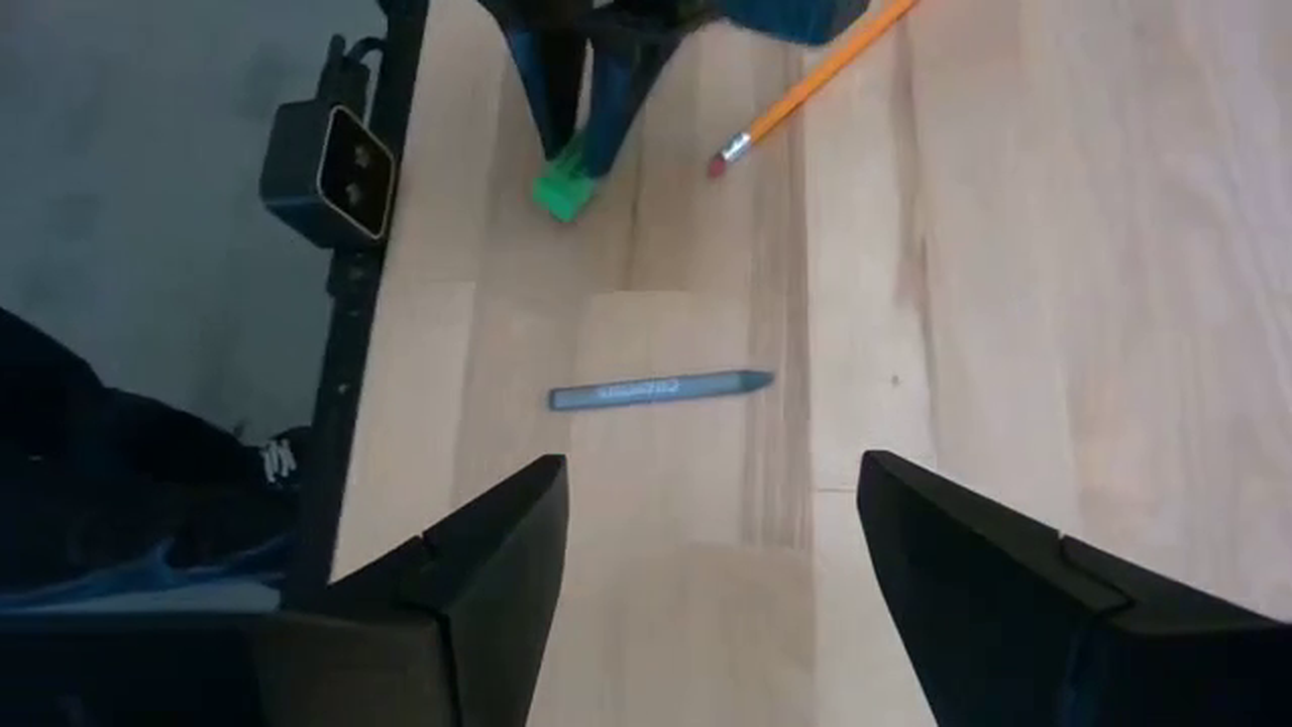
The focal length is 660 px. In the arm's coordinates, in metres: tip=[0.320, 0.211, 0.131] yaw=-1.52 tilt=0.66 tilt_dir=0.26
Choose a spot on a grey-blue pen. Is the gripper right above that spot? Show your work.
Grey-blue pen: pixel (729, 382)
Going straight down, the gripper lands at: (736, 523)
Error right in the picture: about 0.000 m
Error up in the picture: about 0.052 m
Picture right, in the arm's axes = (cos(yaw), sin(yaw)) = (cos(-1.52), sin(-1.52)) = (0.051, -0.999)
Picture up, in the arm's axes = (-sin(yaw), cos(yaw)) = (0.999, 0.051)
Move = error right * picture right + error up * picture up = 0.000 * (0.051, -0.999) + 0.052 * (0.999, 0.051) = (0.052, 0.003) m
Goal = tip + move = (0.320, 0.211) + (0.052, 0.003) = (0.372, 0.214) m
Distance to move = sqrt(0.052^2 + 0.003^2) = 0.052 m
Lined up (within 0.02 m)? 0.052 >= 0.02, so no
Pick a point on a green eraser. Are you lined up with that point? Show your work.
Green eraser: pixel (562, 188)
Going straight down, the gripper lands at: (736, 523)
Error right in the picture: about -0.065 m
Error up in the picture: about 0.131 m
Picture right, in the arm's axes = (cos(yaw), sin(yaw)) = (cos(-1.52), sin(-1.52)) = (0.051, -0.999)
Picture up, in the arm's axes = (-sin(yaw), cos(yaw)) = (0.999, 0.051)
Move = error right * picture right + error up * picture up = -0.065 * (0.051, -0.999) + 0.131 * (0.999, 0.051) = (0.128, 0.072) m
Goal = tip + move = (0.320, 0.211) + (0.128, 0.072) = (0.448, 0.283) m
Distance to move = sqrt(0.128^2 + 0.072^2) = 0.147 m
Lined up (within 0.02 m)? 0.147 >= 0.02, so no
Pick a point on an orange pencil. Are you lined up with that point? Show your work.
Orange pencil: pixel (741, 142)
Going straight down, the gripper lands at: (736, 523)
Error right in the picture: about 0.008 m
Error up in the picture: about 0.157 m
Picture right, in the arm's axes = (cos(yaw), sin(yaw)) = (cos(-1.52), sin(-1.52)) = (0.051, -0.999)
Picture up, in the arm's axes = (-sin(yaw), cos(yaw)) = (0.999, 0.051)
Move = error right * picture right + error up * picture up = 0.008 * (0.051, -0.999) + 0.157 * (0.999, 0.051) = (0.157, 0.000) m
Goal = tip + move = (0.320, 0.211) + (0.157, 0.000) = (0.477, 0.211) m
Distance to move = sqrt(0.157^2 + 0.000^2) = 0.157 m
Lined up (within 0.02 m)? 0.157 >= 0.02, so no
